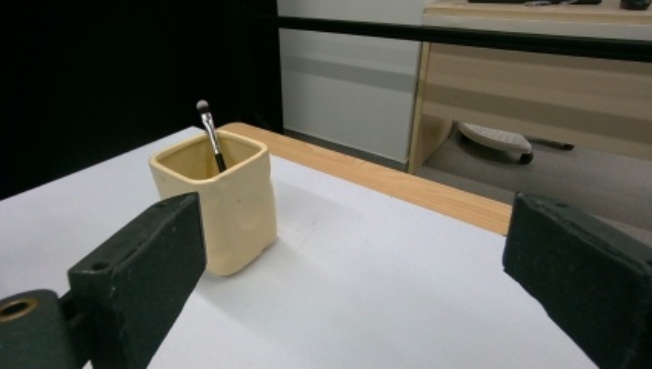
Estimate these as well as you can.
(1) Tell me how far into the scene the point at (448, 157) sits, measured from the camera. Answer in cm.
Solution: 179 cm
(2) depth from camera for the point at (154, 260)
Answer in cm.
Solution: 6 cm
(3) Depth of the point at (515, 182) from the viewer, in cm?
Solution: 158 cm
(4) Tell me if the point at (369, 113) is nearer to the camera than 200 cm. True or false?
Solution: true
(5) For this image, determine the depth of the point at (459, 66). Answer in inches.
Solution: 51 in
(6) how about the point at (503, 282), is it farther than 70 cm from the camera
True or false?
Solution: false
